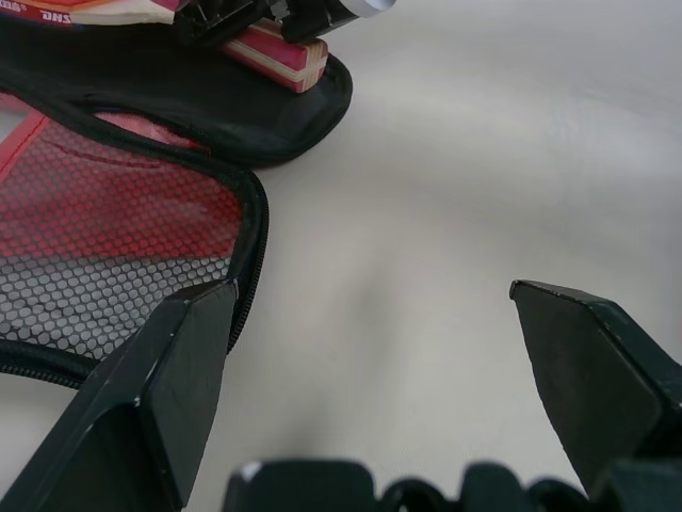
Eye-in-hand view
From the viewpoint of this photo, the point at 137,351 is 6.4 centimetres away.
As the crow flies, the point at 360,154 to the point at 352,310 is 9.4 centimetres.
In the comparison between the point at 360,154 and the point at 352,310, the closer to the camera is the point at 352,310.
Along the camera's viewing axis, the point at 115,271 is 16.3 centimetres out.
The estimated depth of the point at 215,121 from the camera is 21.5 centimetres.
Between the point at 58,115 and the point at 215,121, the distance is 7.3 centimetres.
